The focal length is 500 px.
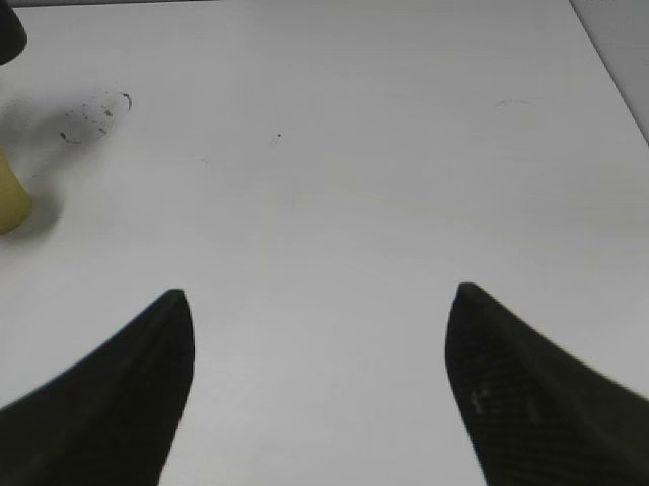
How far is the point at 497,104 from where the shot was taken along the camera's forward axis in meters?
0.488

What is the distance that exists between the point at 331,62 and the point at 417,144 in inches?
5.88

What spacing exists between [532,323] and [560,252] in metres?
0.068

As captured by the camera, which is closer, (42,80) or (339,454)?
(339,454)

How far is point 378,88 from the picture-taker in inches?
20.08

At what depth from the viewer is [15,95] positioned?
1.727 ft

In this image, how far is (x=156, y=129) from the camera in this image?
0.489 metres

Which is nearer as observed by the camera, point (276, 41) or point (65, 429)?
point (65, 429)

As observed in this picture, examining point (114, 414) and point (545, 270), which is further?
point (545, 270)

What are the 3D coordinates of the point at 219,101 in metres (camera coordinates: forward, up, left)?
(0.509, 0.126, 0.109)

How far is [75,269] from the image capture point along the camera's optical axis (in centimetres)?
39.7

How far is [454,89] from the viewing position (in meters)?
0.504

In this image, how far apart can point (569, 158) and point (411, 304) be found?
0.678ft

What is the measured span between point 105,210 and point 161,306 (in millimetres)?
360

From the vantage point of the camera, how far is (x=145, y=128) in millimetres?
490

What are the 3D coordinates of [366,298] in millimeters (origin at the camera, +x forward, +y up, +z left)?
(372, -55, -30)

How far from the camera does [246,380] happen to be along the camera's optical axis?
1.113 ft
